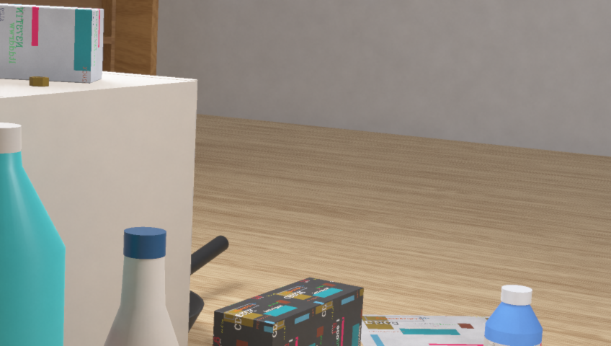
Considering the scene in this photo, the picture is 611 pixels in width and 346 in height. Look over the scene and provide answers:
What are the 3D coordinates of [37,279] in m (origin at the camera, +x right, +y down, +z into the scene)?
(-0.166, 0.066, 0.717)

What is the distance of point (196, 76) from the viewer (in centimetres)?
389.3

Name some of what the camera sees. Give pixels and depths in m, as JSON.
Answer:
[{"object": "bottle", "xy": [514, 320], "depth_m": 1.136}]

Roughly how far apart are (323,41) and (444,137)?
50.0cm

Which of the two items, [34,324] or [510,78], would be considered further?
[510,78]

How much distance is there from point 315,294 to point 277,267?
0.559 m

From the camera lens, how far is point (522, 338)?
1131mm

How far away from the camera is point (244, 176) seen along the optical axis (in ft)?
8.510

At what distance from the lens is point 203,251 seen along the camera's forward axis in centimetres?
152.9

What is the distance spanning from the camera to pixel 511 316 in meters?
1.138

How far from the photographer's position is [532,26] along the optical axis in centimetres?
337.2

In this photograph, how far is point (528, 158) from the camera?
124.71 inches

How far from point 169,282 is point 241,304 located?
13.1 cm

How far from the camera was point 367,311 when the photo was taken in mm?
1516

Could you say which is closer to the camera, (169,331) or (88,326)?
(169,331)

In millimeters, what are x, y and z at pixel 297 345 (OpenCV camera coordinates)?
(-8, 166, 1116)

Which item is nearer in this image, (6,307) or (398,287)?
(6,307)

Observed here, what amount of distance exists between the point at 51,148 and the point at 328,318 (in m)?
0.421
